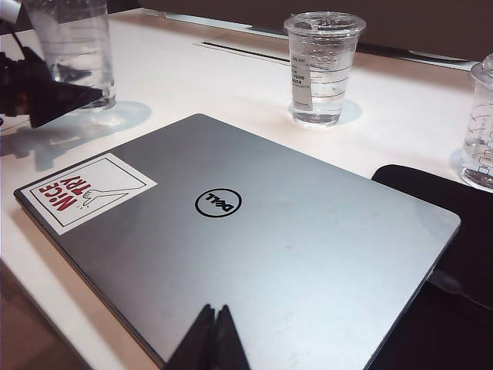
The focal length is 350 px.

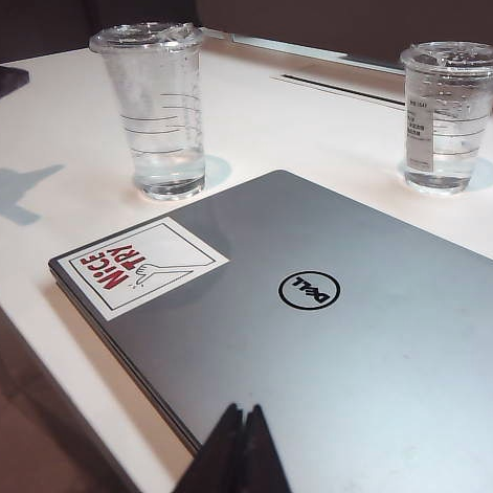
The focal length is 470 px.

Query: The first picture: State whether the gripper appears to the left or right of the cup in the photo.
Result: right
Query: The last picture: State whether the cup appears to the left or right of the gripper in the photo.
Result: right
